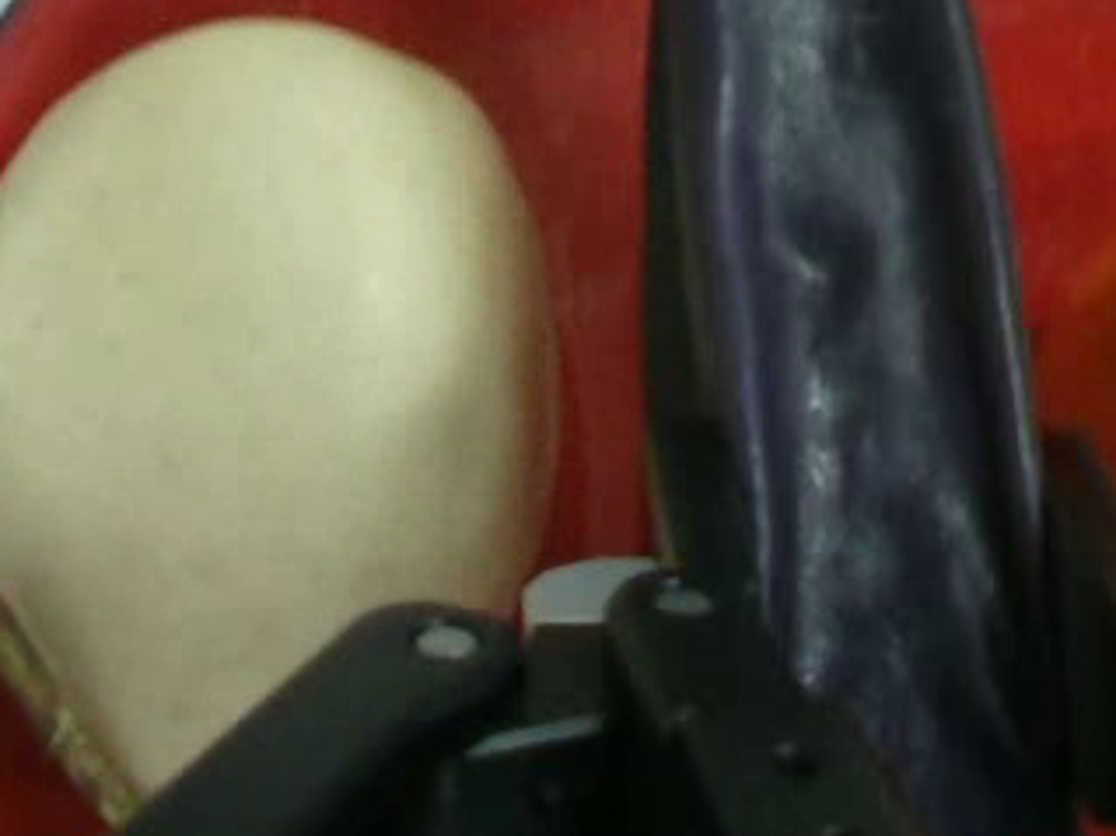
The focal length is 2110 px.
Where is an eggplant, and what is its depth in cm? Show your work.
Position in the image: (848, 477)
Endpoints: (651, 108), (982, 78)
Span in the image = sqrt((982 - 651)^2 + (108 - 78)^2) = 332 px
Physical span: about 2.7 cm
Distance = focal length * physical span / span in the image = 2110 * 2.7 / 332 = 17.2 cm
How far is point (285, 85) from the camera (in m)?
0.23
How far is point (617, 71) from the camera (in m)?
0.30
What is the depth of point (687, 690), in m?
0.12
